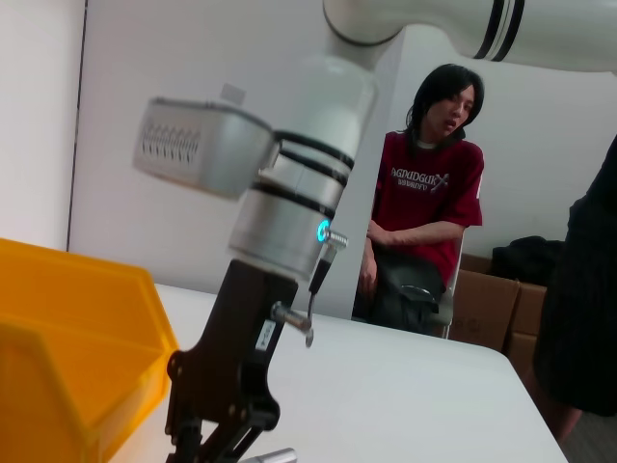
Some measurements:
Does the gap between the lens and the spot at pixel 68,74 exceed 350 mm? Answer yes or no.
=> Yes.
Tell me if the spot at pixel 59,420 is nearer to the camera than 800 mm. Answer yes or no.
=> Yes.
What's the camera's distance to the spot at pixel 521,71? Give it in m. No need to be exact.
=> 2.72 m.
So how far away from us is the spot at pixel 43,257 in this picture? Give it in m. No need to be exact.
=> 0.46 m.
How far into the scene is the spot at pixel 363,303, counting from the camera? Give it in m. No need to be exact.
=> 2.03 m.
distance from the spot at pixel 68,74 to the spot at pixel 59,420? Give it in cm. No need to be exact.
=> 51 cm.
